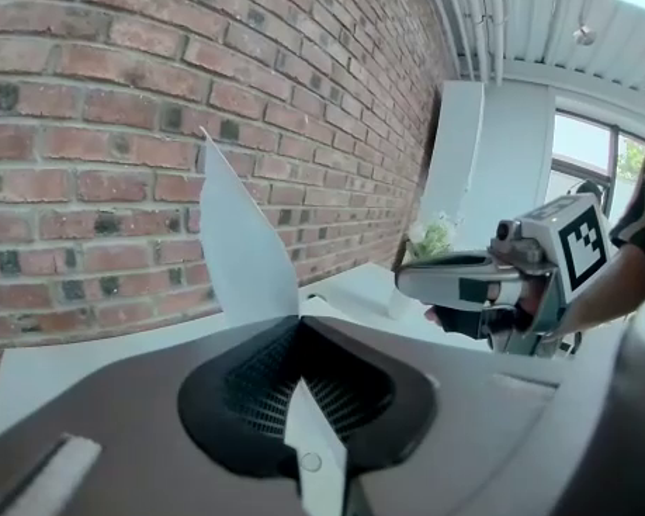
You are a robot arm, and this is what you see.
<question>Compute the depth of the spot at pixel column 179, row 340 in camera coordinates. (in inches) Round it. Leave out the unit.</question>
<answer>14</answer>
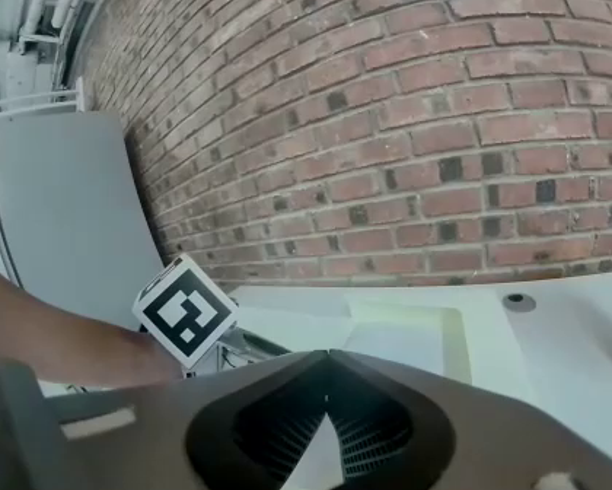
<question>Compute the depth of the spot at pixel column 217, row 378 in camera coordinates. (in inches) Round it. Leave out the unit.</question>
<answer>3</answer>
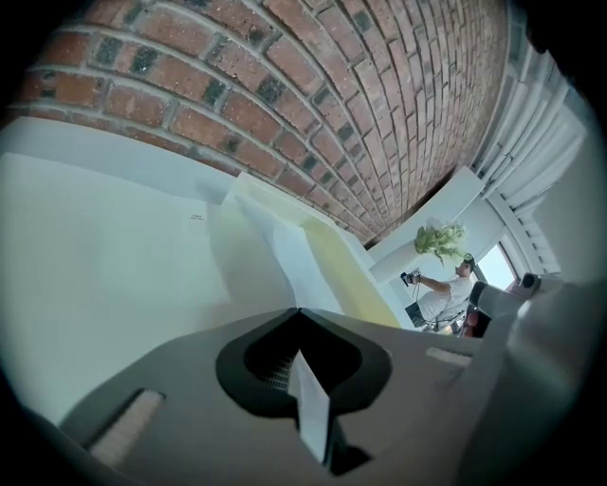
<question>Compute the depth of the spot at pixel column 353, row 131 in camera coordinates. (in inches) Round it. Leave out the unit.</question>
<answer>11</answer>
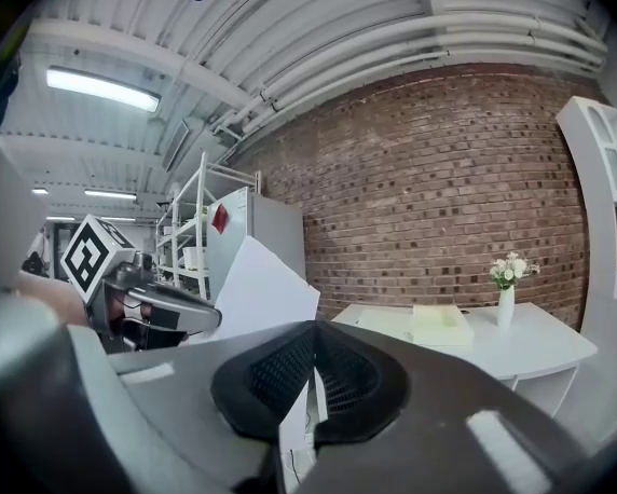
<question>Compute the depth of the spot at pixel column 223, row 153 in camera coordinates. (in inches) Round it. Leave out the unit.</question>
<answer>74</answer>
